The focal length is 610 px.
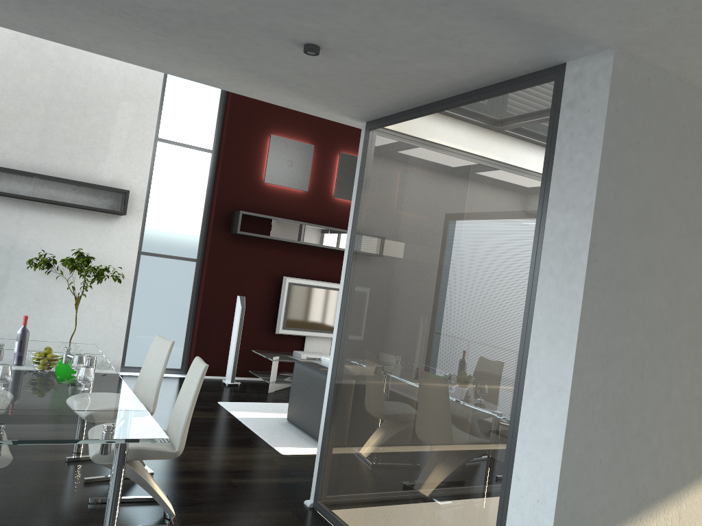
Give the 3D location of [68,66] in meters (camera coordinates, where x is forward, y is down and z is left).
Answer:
(7.18, -2.32, 3.33)

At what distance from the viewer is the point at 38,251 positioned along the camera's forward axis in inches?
280

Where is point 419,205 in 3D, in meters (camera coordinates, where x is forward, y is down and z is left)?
(3.58, -0.34, -0.41)

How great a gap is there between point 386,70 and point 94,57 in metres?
5.48

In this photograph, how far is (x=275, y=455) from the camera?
206 inches

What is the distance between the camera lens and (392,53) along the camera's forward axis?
2916 mm

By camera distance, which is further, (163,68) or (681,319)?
(163,68)

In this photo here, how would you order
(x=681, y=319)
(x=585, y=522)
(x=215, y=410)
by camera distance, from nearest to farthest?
(x=585, y=522)
(x=681, y=319)
(x=215, y=410)

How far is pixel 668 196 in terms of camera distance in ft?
9.02

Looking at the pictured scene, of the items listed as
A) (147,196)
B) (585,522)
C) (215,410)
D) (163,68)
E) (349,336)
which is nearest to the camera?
(585,522)

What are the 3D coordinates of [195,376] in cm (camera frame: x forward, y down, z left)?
(371, 69, 95)

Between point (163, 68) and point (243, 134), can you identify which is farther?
point (243, 134)

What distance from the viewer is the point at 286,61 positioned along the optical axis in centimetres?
324

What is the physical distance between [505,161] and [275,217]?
5.54 meters

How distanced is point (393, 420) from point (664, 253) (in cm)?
170

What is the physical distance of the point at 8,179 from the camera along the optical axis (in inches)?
263

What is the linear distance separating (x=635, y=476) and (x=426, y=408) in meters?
1.04

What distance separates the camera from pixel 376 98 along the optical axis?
3683 mm

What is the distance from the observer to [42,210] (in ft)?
23.3

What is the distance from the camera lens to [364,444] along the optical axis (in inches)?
148

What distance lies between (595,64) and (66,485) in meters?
3.96

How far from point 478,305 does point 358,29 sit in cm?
142
